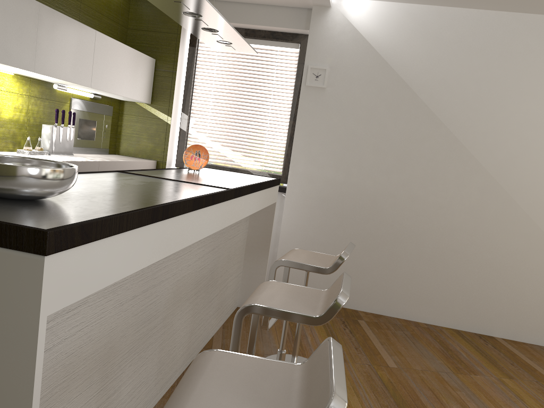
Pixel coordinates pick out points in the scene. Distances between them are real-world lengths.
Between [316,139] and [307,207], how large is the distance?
0.62m

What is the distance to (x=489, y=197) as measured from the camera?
4.07 metres

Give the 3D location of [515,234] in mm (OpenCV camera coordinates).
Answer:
(2097, 258, 4057)

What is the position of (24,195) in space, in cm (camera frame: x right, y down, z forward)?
(-66, -2, 127)

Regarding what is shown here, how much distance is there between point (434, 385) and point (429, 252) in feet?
4.62

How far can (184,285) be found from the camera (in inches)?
101

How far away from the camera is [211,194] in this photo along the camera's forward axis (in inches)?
81.0

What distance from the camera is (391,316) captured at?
431 centimetres

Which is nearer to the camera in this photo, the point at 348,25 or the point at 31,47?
the point at 31,47

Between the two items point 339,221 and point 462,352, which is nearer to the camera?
point 462,352

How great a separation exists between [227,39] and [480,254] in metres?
2.83

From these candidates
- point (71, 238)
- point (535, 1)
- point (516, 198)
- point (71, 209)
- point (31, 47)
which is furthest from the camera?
point (516, 198)

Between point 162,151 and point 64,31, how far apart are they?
1.66m

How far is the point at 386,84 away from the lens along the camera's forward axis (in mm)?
4140

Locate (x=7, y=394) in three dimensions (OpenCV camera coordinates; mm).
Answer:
(-585, 421, 1041)

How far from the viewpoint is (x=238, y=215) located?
2647mm

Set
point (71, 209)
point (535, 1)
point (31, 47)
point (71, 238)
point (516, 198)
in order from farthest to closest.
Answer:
point (516, 198) > point (535, 1) > point (31, 47) > point (71, 209) > point (71, 238)

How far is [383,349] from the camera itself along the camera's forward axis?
353 cm

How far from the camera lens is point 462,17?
398 centimetres

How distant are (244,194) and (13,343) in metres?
1.73

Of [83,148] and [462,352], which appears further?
[83,148]

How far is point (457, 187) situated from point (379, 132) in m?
0.83

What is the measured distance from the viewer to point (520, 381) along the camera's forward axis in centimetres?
330
